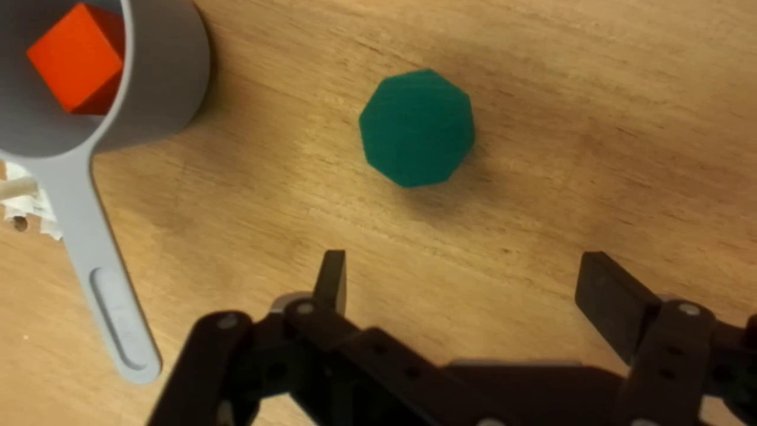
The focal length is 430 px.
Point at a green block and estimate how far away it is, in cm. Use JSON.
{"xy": [416, 129], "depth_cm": 14.0}
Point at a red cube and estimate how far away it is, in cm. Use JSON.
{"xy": [76, 59], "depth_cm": 16.3}
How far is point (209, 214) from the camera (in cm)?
20.6
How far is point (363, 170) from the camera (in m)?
0.189
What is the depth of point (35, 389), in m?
0.247
